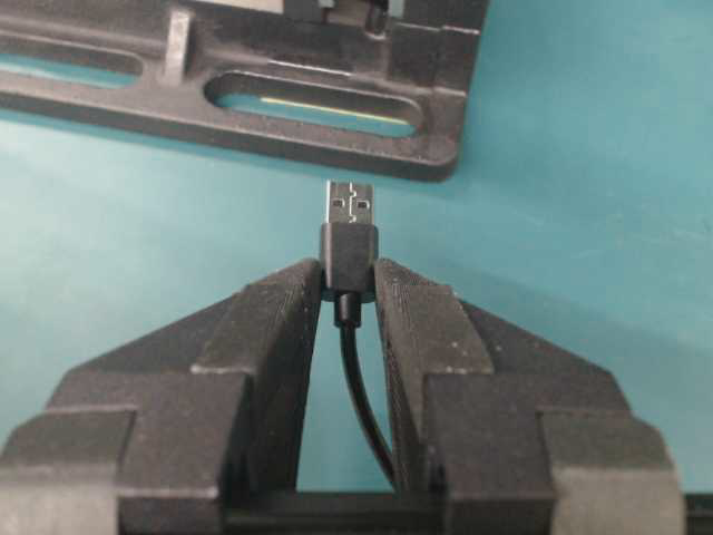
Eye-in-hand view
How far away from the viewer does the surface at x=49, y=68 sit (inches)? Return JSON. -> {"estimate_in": 10.5}
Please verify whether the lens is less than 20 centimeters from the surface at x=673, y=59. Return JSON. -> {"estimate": false}
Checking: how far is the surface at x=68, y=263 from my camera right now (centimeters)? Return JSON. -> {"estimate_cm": 21.9}
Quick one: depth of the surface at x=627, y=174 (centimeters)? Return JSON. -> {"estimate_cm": 24.7}
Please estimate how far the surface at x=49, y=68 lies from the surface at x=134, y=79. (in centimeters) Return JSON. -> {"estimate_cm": 3.2}
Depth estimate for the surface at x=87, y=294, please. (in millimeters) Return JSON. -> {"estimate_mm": 212}
